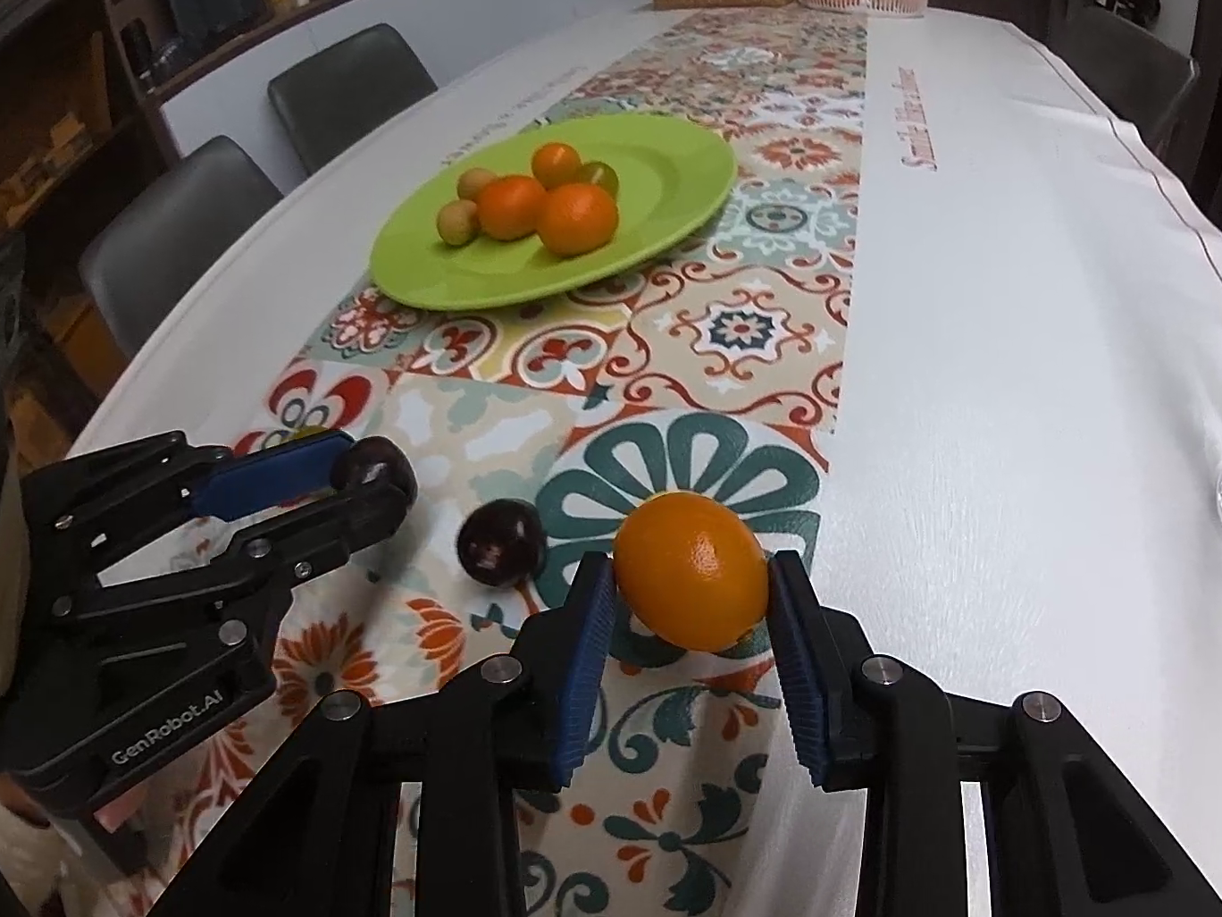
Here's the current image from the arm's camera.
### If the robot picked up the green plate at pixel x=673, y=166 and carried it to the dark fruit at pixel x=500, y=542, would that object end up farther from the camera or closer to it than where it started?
closer

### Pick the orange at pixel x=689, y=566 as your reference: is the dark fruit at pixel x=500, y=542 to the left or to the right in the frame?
left

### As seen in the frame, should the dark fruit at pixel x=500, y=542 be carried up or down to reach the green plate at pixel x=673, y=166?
up

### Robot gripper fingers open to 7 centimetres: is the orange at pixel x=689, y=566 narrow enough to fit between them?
Yes.

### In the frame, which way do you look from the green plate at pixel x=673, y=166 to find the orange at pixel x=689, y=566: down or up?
down

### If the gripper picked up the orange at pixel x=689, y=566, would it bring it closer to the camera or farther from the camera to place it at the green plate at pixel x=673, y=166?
farther

